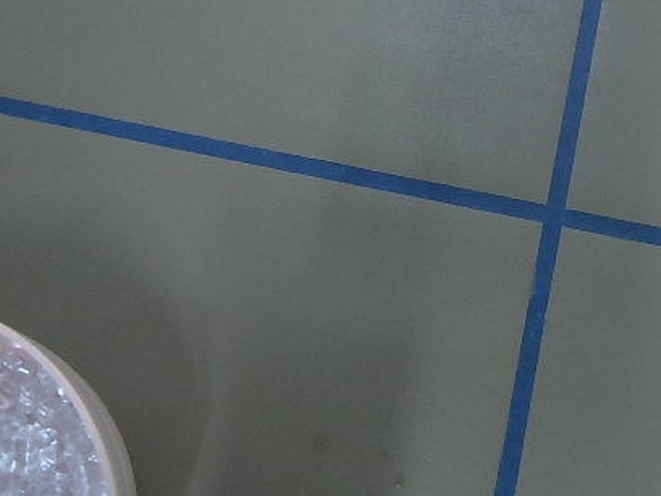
In camera coordinates, pixel (x=138, y=29) has a depth of 437 mm.
The distance of pixel (x=519, y=168) from pixel (x=424, y=377) is about 123 mm.
From where the picture was taken, pixel (x=424, y=377) is about 390 mm away.
From where the picture was taken, pixel (x=602, y=346) is about 381 mm away.
Relative to the camera, pixel (x=194, y=370) sits at a depth of 404 mm.
The z-distance from the camera to pixel (x=611, y=21) is 406 mm.
In this image, the depth of pixel (x=519, y=168) is roughly 400 mm.
From the lens, pixel (x=138, y=130) is about 428 mm away.
